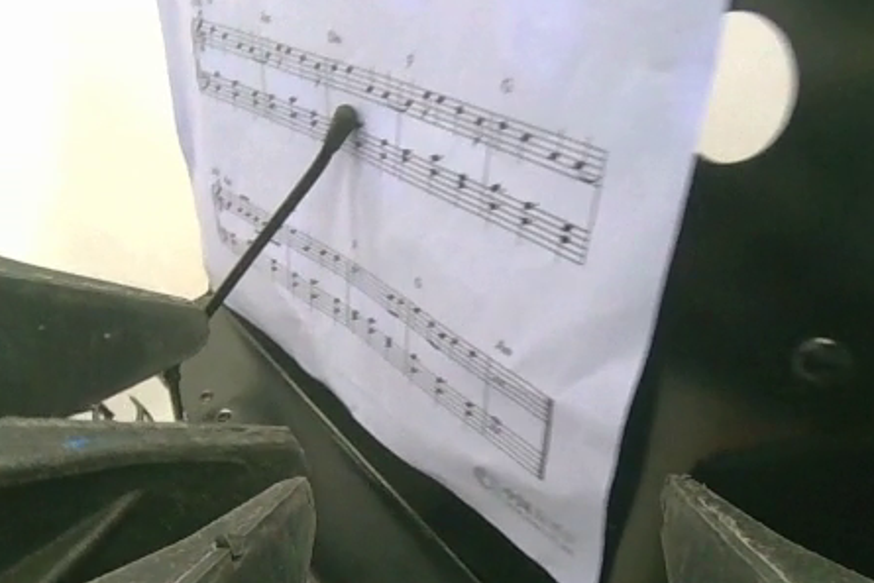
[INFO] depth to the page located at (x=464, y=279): 0.178 meters.
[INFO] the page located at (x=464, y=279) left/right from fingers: 0.005 meters left.
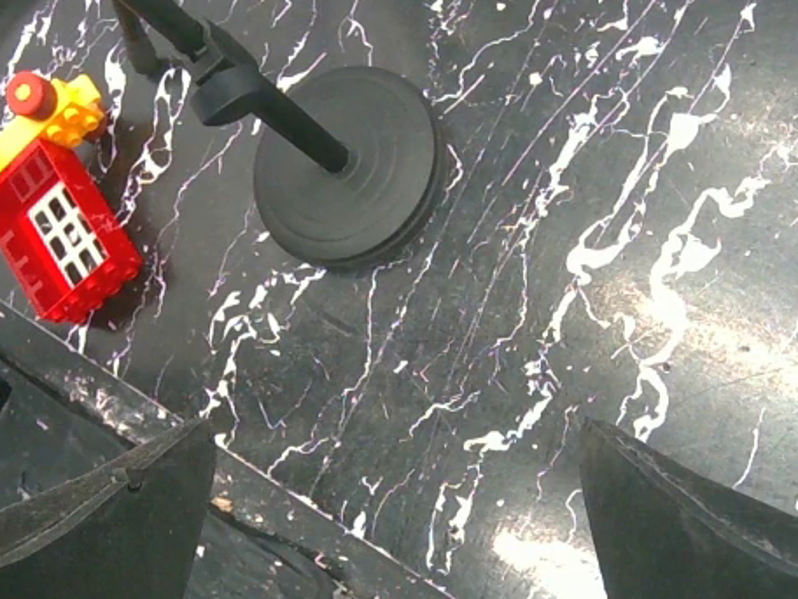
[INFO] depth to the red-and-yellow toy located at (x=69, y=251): 0.453 meters.
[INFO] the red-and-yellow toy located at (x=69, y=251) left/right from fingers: 0.220 meters left.
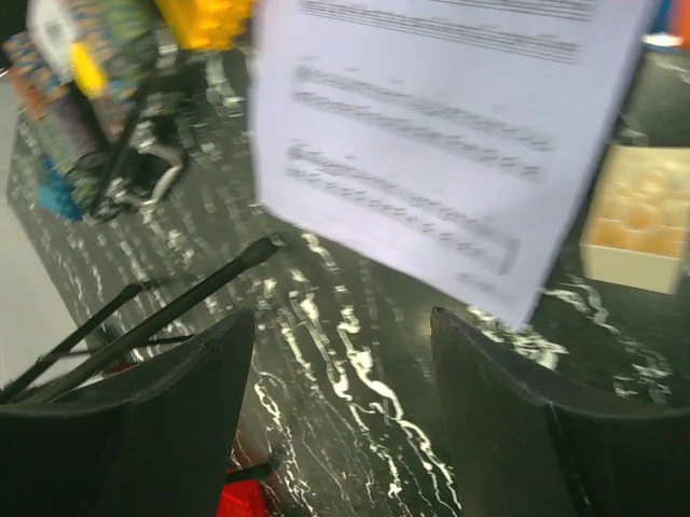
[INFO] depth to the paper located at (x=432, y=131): 0.233 meters.
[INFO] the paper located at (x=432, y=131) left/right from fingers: 0.049 meters right.
